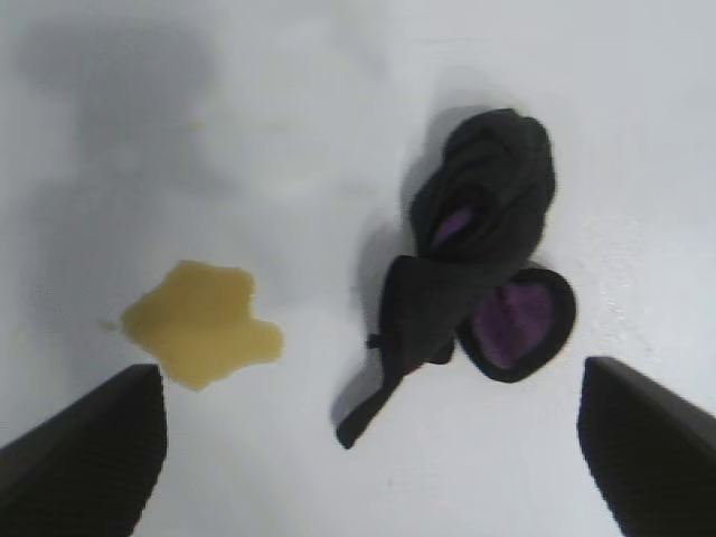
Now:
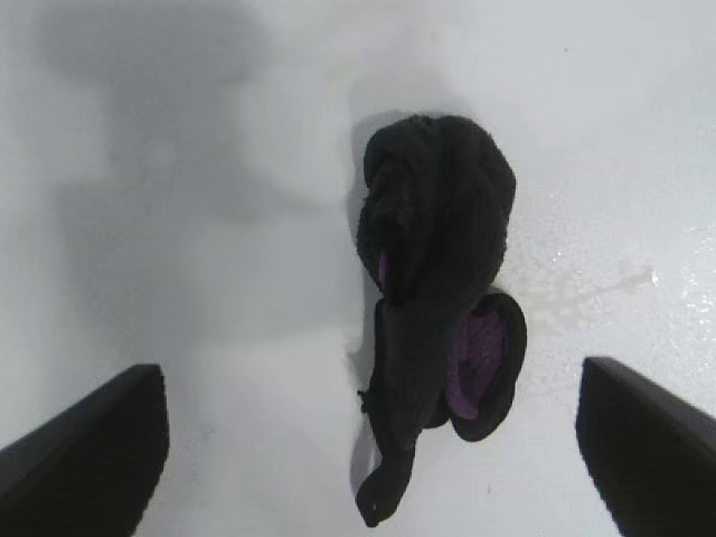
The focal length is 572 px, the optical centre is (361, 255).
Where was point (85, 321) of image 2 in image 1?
[45, 335]
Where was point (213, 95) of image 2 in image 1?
[170, 141]
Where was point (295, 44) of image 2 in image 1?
[243, 102]
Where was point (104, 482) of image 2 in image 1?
on the gripper
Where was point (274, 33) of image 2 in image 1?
[226, 92]
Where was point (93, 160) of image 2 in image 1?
[60, 192]
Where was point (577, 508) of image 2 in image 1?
[470, 498]
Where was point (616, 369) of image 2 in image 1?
on the gripper
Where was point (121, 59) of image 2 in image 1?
[90, 107]
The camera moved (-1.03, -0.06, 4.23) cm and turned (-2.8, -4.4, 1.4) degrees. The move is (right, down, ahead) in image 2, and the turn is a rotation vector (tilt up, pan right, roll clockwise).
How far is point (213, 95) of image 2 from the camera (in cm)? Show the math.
Same point in image 1: (170, 141)
Lens distortion: small
With the camera's turn undone = (170, 141) rotated by (2.8, 4.4, -1.4) degrees = (213, 119)
Disparity in y = 119 − 95 = 24 px
Pixels from centre = 119 − 255 = -136 px
Depth = (focal length × move down − pixels from centre × move ahead) / disparity = (572 × (-0.06) − (-136) × 4.23) / 24 = (-34.32 − (-575.28)) / 24 = 540.96 / 24 = 22.5 cm
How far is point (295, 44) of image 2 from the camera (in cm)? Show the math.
Same point in image 1: (243, 102)
Lens distortion: small
With the camera's turn undone = (243, 102) rotated by (2.8, 4.4, -1.4) degrees = (283, 76)
Disparity in y = 76 − 44 = 32 px
Pixels from centre = 76 − 255 = -179 px
Depth = (focal length × move down − pixels from centre × move ahead) / disparity = (572 × (-0.06) − (-179) × 4.23) / 32 = (-34.32 − (-757.17)) / 32 = 722.85 / 32 = 22.6 cm
